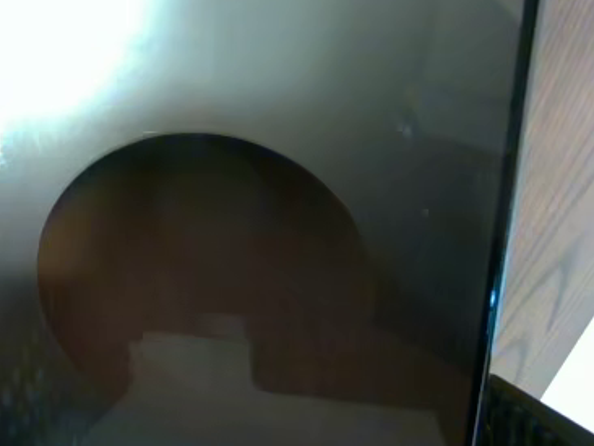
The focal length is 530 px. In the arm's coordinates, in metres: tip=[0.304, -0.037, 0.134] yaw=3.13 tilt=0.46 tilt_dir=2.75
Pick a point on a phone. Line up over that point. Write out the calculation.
Phone: pixel (202, 107)
Going straight down, the gripper lands at: (246, 402)
Error right in the picture ≈ -0.001 m
Error up in the picture ≈ 0.052 m
Picture right, in the arm's axes = (cos(yaw), sin(yaw)) = (cos(3.13), sin(3.13)) = (-1.000, 0.012)
Picture up, in the arm's axes = (-sin(yaw), cos(yaw)) = (-0.012, -1.000)
Move = error right * picture right + error up * picture up = -0.001 * (-1.000, 0.012) + 0.052 * (-0.012, -1.000) = (0.000, -0.052) m
Target = tip + move = (0.304, -0.037) + (0.000, -0.052) = (0.304, -0.089) m
Distance to move = sqrt(0.000^2 + (-0.052)^2) = 0.052 m
Lined up to begin with (within 0.02 m)? 0.052 >= 0.02, so no
